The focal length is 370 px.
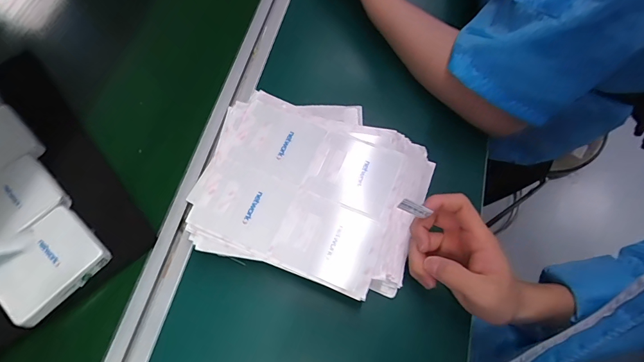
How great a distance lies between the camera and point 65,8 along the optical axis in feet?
2.07

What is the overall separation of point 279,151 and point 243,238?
0.10 metres

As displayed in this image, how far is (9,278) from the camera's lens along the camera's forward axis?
356 millimetres

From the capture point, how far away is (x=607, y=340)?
0.26 m

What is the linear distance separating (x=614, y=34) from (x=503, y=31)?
9.1cm

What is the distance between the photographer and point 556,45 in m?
0.33

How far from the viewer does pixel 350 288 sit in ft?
1.16

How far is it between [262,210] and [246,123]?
4.20 inches

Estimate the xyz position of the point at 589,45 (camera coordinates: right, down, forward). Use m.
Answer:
(0.239, -0.121, 0.338)

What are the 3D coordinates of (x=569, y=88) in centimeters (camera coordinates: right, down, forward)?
(24.6, -9.2, 37.6)

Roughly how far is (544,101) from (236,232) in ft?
1.11

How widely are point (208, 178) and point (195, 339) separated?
0.18 meters

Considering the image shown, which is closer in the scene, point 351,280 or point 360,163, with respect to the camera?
point 351,280

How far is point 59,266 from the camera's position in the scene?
36.6cm

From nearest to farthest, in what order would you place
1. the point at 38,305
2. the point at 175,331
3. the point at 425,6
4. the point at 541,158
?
1. the point at 38,305
2. the point at 175,331
3. the point at 541,158
4. the point at 425,6

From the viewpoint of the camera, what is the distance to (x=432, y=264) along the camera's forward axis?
1.115ft

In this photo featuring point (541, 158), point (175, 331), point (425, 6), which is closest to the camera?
point (175, 331)

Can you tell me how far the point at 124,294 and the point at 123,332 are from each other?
0.04m

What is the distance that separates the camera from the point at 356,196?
0.39 metres

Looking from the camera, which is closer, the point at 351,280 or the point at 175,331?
the point at 351,280

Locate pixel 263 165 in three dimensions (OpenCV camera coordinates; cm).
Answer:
(-6.3, -1.7, 40.1)

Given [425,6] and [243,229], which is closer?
[243,229]

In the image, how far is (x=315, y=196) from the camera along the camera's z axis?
1.280 feet
